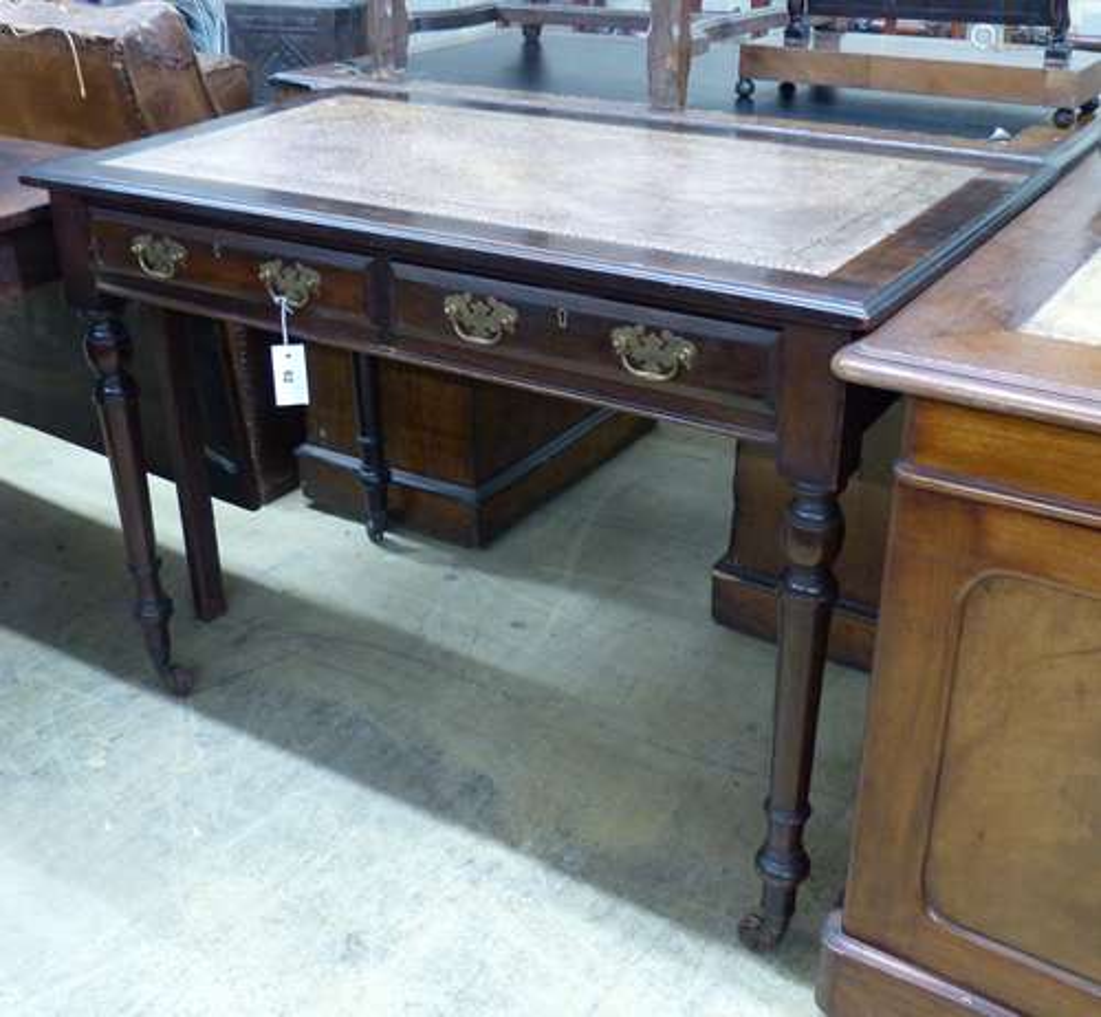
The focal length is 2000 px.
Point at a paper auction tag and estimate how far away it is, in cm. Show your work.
Position in the image: (289, 364)
Endpoints: (280, 298), (293, 403)
Apparent size = sqrt((293 - 280)**2 + (403 - 298)**2) = 106 px
Actual size ~ 13.5 cm
Depth = focal length * actual size / apparent size = 2000 * 13.5 / 106 = 254.7 cm
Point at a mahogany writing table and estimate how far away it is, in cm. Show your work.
Position in the image: (544, 296)
Endpoints: (34, 181), (888, 313)
Apparent size = sqrt((888 - 34)**2 + (313 - 181)**2) = 864 px
Actual size ~ 101.4 cm
Depth = focal length * actual size / apparent size = 2000 * 101.4 / 864 = 234.7 cm
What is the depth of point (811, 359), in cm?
208.6
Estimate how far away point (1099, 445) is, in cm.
189.4
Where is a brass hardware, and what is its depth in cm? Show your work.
Position in the image: (652, 353)
Endpoints: (613, 342), (692, 362)
Apparent size = sqrt((692 - 613)**2 + (362 - 342)**2) = 81 px
Actual size ~ 8.9 cm
Depth = focal length * actual size / apparent size = 2000 * 8.9 / 81 = 219.8 cm
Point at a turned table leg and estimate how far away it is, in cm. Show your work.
Position in the image: (796, 705)
Endpoints: (769, 947), (818, 489)
Apparent size = sqrt((818 - 769)**2 + (947 - 489)**2) = 461 px
Actual size ~ 52.8 cm
Depth = focal length * actual size / apparent size = 2000 * 52.8 / 461 = 229.1 cm
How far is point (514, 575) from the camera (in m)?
3.331
